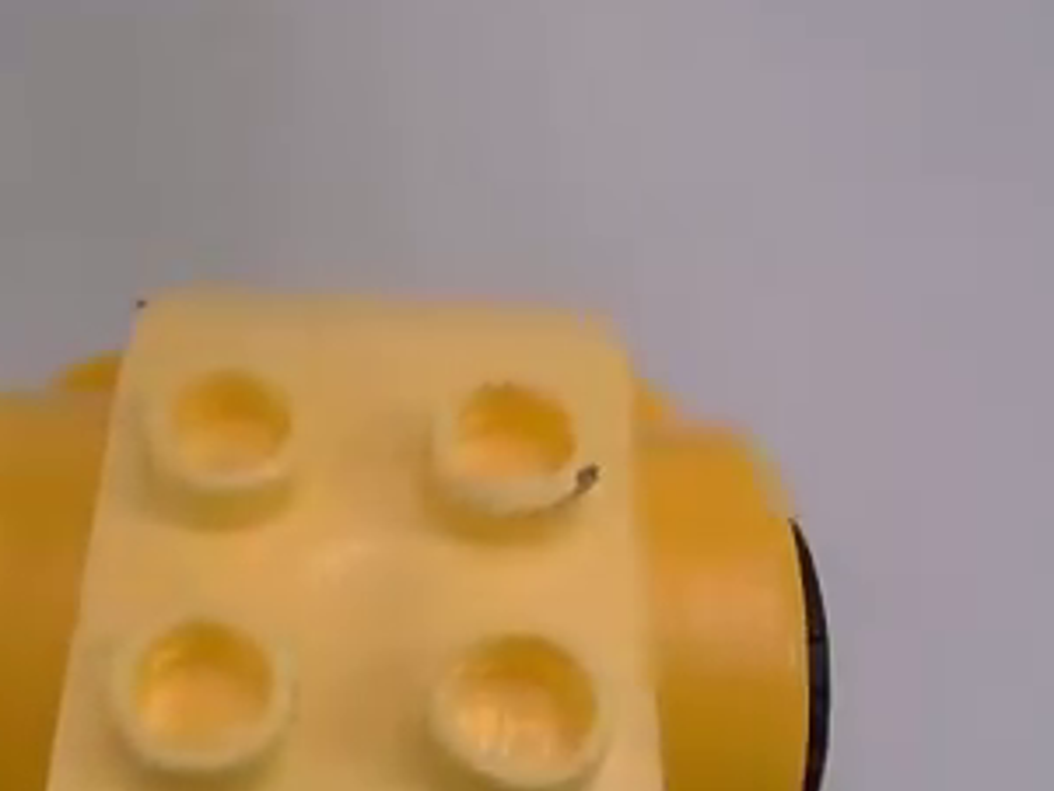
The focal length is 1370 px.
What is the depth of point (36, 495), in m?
0.090
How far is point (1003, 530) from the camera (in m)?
0.127
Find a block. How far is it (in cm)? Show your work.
Pixel: (355, 747)
Opposite edges: (79, 619), (649, 652)
Span in the image = sqrt((649 - 79)^2 + (652 - 619)^2) = 571 px
Real span: about 3.2 cm
Distance from the camera = focal length * real span / span in the image = 1370 * 3.2 / 571 = 7.7 cm
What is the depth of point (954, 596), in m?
0.122
